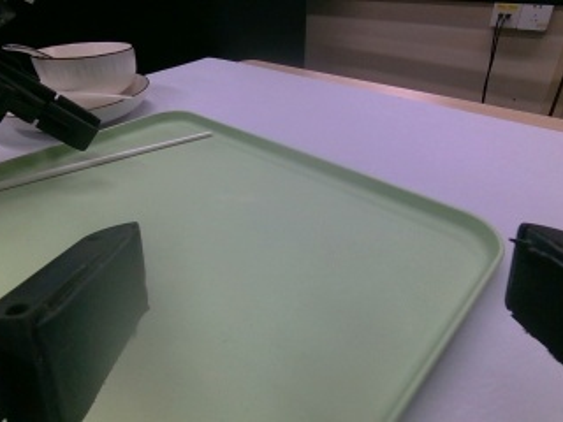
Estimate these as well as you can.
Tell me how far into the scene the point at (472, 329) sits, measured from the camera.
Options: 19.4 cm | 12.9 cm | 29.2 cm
19.4 cm
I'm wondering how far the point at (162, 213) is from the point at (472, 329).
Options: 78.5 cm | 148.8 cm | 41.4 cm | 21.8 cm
21.8 cm
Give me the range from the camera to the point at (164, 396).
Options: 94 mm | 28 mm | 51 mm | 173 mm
173 mm
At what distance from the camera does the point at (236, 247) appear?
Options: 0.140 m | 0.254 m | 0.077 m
0.254 m
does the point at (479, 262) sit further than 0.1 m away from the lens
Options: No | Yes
Yes
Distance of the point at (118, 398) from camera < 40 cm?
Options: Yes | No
Yes
